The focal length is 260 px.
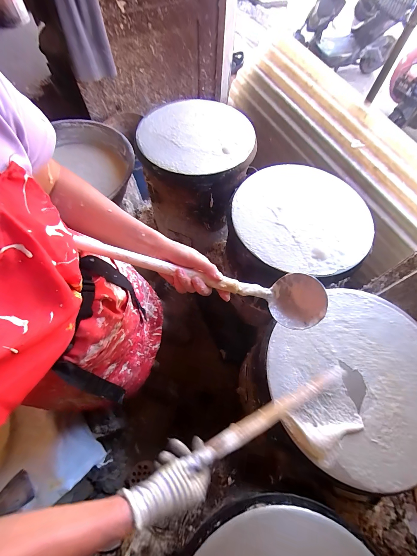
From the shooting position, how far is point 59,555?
295 mm

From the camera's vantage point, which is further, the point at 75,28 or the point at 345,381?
the point at 75,28

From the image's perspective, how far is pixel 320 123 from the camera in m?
1.46

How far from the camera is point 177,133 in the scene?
0.84m

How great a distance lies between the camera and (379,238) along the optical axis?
1275 millimetres

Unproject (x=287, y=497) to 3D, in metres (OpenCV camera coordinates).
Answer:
(0.136, 0.376, 0.444)

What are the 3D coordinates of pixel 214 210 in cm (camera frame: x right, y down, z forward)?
(2.0, -23.6, 90.4)

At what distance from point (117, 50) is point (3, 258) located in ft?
5.40

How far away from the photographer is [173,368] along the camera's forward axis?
121.0 centimetres

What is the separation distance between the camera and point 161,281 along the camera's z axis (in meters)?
1.37

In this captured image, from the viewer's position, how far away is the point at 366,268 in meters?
1.33

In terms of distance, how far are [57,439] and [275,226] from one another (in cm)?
77.5

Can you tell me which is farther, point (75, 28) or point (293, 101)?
point (293, 101)

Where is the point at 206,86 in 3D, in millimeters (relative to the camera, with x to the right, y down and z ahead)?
(-12, -1242, 1678)

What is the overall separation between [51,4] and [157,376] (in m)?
1.67

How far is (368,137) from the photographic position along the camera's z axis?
53.95 inches

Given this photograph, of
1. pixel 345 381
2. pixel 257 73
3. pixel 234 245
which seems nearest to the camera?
pixel 345 381

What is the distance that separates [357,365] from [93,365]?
1.648 ft

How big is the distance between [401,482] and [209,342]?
912mm

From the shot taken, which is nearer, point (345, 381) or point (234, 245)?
point (345, 381)

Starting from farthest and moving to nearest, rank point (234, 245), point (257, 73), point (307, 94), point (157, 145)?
1. point (257, 73)
2. point (307, 94)
3. point (157, 145)
4. point (234, 245)

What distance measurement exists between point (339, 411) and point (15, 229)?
1.846ft

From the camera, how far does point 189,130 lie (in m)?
0.85
